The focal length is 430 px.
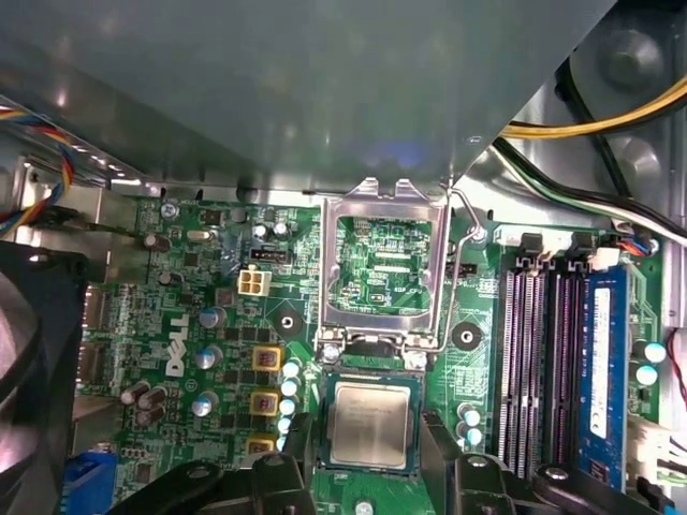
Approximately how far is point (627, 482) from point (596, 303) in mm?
69

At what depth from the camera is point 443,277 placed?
16.0cm

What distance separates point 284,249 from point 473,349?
90mm

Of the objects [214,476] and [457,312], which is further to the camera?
[457,312]

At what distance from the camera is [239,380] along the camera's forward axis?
0.18m

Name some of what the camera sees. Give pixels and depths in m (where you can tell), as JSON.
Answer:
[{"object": "load plate", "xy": [386, 268], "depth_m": 0.180}, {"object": "bent wire lever", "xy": [454, 287]}, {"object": "motherboard", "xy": [204, 322], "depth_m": 0.173}, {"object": "cpu", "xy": [370, 424], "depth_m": 0.170}]

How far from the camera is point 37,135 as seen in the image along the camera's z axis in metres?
0.13

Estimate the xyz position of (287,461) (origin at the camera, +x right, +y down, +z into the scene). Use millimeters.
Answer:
(-14, 50, 106)

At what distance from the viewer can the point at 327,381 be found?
0.568 ft

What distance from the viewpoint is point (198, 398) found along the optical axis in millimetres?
171

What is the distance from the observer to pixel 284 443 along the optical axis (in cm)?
13.0

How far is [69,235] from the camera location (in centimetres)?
15.5

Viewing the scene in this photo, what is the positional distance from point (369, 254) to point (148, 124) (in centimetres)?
9.6

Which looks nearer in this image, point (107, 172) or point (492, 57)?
point (492, 57)

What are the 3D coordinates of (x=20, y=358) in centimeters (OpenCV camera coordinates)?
(-9.3, 2.8, 12.0)

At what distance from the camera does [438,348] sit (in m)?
0.17

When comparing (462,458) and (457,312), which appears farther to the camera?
(457,312)

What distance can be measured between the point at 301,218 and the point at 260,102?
82 mm
